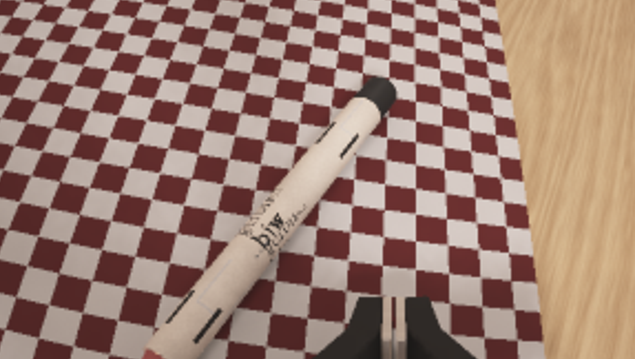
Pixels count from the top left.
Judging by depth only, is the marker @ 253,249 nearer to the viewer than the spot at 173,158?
yes

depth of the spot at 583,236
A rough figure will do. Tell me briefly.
From where the picture was taken, the spot at 583,236 is about 21 cm away.

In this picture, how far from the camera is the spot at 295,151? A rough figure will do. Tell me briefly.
The spot at 295,151 sits 21 cm from the camera.

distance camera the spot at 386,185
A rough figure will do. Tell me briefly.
The depth of the spot at 386,185 is 21 cm.

